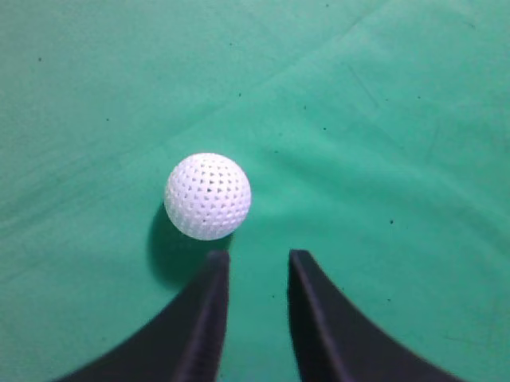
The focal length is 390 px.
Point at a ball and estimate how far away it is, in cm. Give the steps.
Pixel: (208, 196)
Endpoints: (164, 196), (251, 196)
Size in pixels = 251 − 164 = 87 px
Real size ≈ 3.9 cm
Depth = focal length × real size / size in pixels = 390 × 3.9 / 87 = 17.5 cm
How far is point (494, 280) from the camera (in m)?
0.23
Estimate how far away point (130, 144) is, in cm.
20.2
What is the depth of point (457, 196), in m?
0.23
